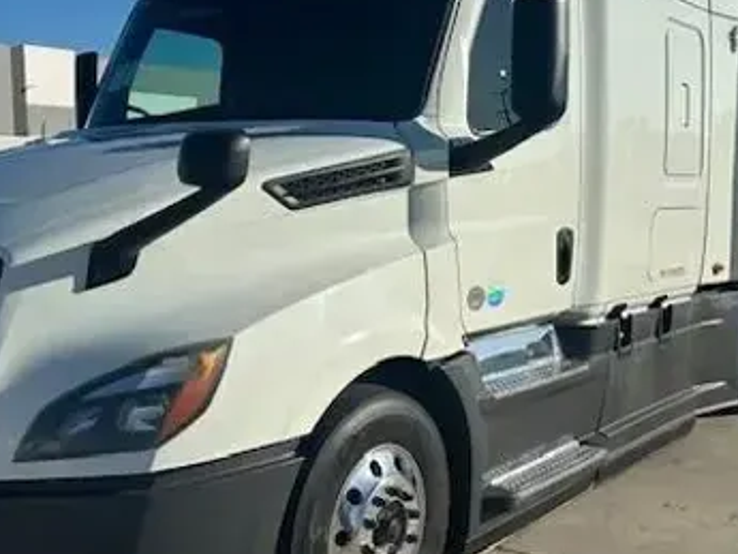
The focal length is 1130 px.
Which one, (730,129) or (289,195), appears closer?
(289,195)

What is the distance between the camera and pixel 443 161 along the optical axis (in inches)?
167

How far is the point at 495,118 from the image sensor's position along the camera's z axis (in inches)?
183

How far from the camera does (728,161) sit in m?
7.14

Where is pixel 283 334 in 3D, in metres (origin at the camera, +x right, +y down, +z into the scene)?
(-0.26, 0.18, 3.48)

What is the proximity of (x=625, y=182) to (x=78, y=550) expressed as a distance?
3.42 meters

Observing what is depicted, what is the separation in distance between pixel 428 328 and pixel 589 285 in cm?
145

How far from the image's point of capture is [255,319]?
3.42 meters

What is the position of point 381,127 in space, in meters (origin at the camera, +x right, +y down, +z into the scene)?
(0.05, -0.57, 4.27)

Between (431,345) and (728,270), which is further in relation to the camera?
(728,270)

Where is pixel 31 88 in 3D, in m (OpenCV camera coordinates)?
(-15.53, -8.65, 51.77)

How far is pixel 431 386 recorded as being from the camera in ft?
14.0

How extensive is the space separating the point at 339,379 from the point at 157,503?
750 millimetres

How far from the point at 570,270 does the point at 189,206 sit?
2289mm

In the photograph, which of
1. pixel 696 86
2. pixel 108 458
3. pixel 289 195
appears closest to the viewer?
pixel 108 458

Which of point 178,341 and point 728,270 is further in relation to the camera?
point 728,270

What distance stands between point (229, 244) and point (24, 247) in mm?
631

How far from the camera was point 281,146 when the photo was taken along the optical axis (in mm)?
4002

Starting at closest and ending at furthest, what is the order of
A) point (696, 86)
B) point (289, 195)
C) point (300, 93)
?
point (289, 195) < point (300, 93) < point (696, 86)

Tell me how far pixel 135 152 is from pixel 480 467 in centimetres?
177

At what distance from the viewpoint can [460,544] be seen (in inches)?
173

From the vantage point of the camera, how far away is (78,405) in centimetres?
324

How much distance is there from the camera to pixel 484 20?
4.56 m
